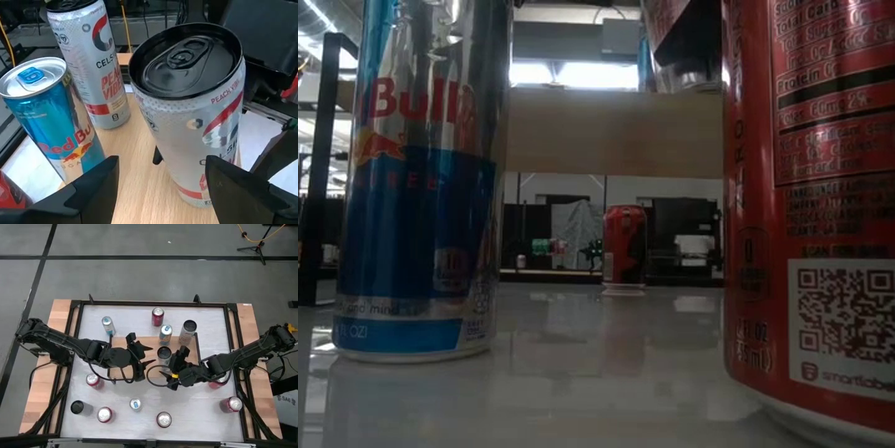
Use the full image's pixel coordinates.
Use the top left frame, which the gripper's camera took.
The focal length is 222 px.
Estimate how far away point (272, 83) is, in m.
0.16
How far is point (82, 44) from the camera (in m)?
0.21
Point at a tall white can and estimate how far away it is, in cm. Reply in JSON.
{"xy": [91, 62], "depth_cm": 22.8}
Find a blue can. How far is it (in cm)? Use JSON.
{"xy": [53, 110], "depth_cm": 16.1}
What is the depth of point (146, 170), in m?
0.24
